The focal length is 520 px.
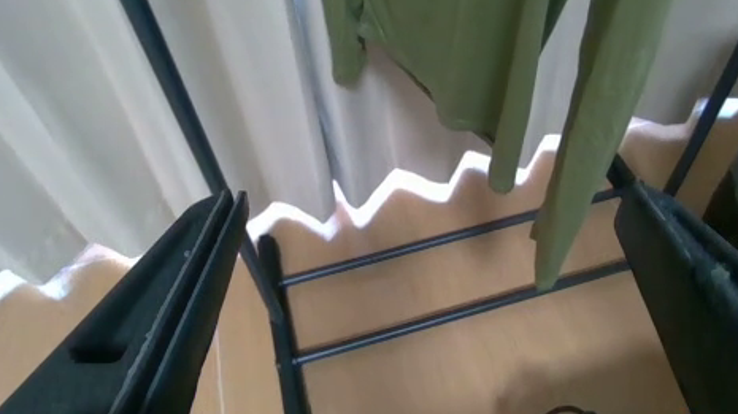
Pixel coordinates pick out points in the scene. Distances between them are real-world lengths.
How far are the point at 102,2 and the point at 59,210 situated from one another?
0.469m

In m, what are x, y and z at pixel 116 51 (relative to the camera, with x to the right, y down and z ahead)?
(-0.370, -0.228, 0.788)

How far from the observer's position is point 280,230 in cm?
112.0

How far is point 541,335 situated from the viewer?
89.8cm

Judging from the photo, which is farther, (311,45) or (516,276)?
(516,276)

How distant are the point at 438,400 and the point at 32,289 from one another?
2.816 ft

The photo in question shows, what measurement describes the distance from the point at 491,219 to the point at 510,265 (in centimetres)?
11.9

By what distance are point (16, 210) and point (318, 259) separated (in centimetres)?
55.0

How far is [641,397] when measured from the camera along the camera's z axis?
2.664ft

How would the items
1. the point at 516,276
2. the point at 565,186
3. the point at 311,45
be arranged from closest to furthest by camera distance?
1. the point at 565,186
2. the point at 311,45
3. the point at 516,276

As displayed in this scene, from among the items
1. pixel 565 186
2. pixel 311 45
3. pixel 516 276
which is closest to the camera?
pixel 565 186

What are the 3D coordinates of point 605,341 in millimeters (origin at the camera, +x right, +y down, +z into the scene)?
(411, 235, 877)

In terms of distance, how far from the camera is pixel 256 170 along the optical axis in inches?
40.49

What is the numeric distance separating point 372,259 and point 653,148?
0.681m

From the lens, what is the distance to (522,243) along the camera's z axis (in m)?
1.025

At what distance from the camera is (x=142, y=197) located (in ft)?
3.301

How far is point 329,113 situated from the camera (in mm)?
893

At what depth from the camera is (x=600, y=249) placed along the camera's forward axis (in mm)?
996

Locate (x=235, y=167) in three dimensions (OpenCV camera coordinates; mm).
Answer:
(-249, -74, 995)

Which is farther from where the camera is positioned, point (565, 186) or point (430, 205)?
point (430, 205)

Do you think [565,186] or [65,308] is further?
[65,308]

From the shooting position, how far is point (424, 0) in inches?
22.66

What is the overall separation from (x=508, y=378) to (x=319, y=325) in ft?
1.145
